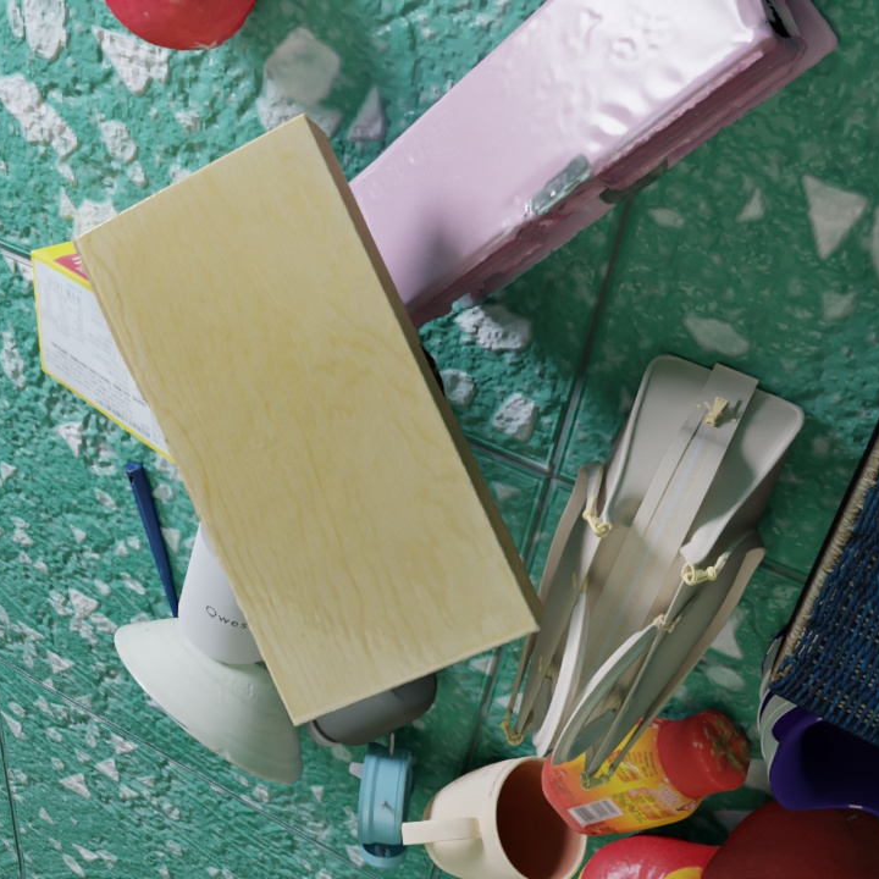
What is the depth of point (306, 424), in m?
0.484
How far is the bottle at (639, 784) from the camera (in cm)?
71.2
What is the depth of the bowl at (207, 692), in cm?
84.5
